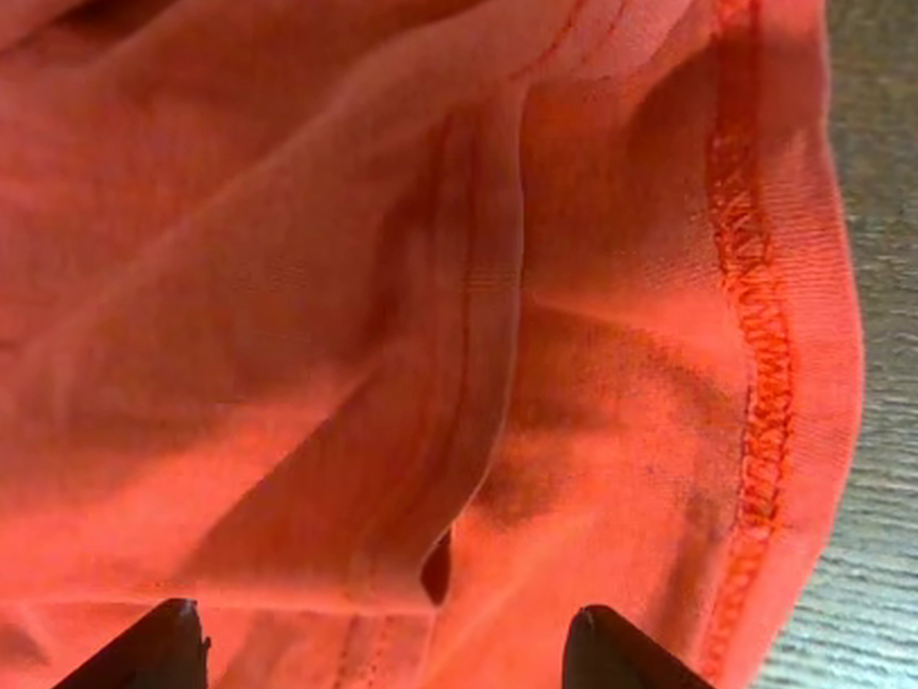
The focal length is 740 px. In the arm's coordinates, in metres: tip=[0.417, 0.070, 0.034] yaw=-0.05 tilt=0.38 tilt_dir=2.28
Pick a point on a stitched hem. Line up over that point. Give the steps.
Stitched hem: at (753, 259)
Where the gripper would land: (442, 528)
Offset right in the picture ≈ 0.049 m
Offset up in the picture ≈ 0.048 m
Picture right, in the arm's axes = (cos(yaw), sin(yaw)) = (cos(-0.05), sin(-0.05)) = (0.999, -0.050)
Picture up, in the arm's axes = (-sin(yaw), cos(yaw)) = (0.050, 0.999)
Move = offset right × picture right + offset up × picture up = 0.049 × (0.999, -0.050) + 0.048 × (0.050, 0.999) = (0.051, 0.046) m
Goal = tip + move = (0.417, 0.070) + (0.051, 0.046) = (0.468, 0.116) m
Length of the move = √(0.051² + 0.046²) = 0.069 m
Lined up before moving (within 0.02 m)? 0.069 ≥ 0.02, so no
